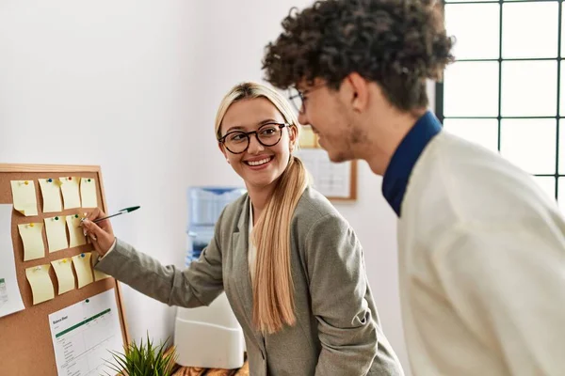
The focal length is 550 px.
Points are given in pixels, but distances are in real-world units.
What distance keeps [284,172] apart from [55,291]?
2.31 ft

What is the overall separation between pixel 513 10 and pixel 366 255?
1.64 metres

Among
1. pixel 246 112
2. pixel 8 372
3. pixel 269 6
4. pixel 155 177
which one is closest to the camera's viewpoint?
pixel 8 372

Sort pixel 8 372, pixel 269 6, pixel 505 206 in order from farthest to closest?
pixel 269 6
pixel 8 372
pixel 505 206

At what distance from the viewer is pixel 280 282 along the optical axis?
4.78 ft

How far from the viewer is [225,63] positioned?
2.95 m

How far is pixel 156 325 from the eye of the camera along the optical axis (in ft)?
7.22

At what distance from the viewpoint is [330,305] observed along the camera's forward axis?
4.63 ft

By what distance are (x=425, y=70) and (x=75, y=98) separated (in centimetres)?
108

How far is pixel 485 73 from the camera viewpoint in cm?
318

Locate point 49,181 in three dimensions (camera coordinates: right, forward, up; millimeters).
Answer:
(-617, 1445, 16)

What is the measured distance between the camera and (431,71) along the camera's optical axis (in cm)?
97

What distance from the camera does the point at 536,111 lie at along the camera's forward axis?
3137mm

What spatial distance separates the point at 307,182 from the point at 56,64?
2.53 ft

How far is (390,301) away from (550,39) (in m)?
1.74

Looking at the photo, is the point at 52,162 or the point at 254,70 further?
the point at 254,70

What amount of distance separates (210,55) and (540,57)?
1869mm

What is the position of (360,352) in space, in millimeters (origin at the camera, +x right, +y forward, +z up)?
(205, 1441, -434)

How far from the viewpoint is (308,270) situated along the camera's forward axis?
147 cm

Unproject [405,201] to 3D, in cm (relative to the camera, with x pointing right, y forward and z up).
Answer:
(19, 86, -2)

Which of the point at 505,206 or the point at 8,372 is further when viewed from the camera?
the point at 8,372

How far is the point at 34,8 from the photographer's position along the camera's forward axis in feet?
4.69

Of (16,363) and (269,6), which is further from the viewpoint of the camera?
(269,6)
